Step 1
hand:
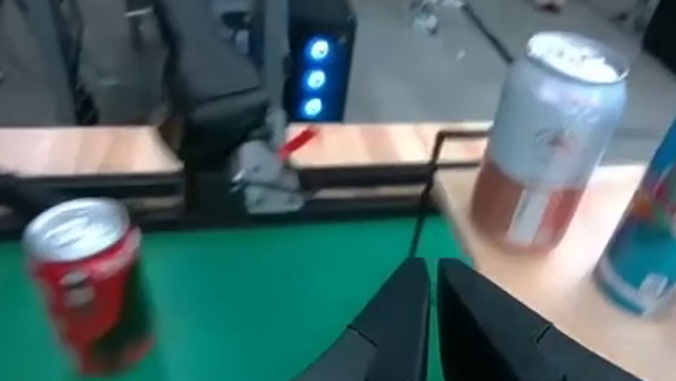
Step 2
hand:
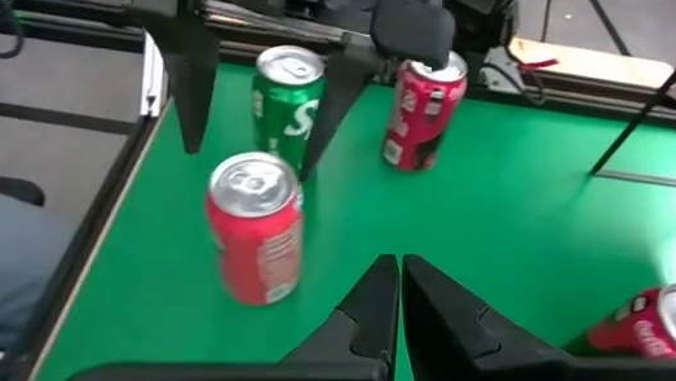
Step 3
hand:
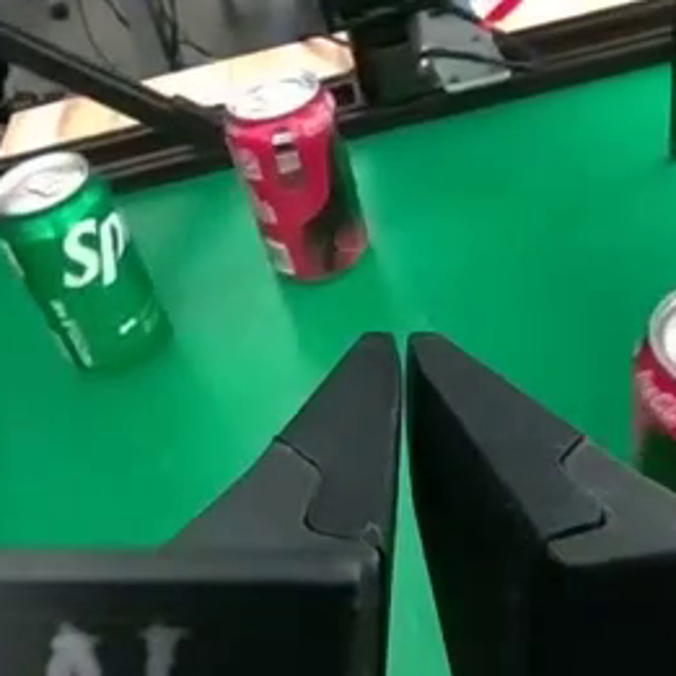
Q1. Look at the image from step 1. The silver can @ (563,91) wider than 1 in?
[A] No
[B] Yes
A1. B

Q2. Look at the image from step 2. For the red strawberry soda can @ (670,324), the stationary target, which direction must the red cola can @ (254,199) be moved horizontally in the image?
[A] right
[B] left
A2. A

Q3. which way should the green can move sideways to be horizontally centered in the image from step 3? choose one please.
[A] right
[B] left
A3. A

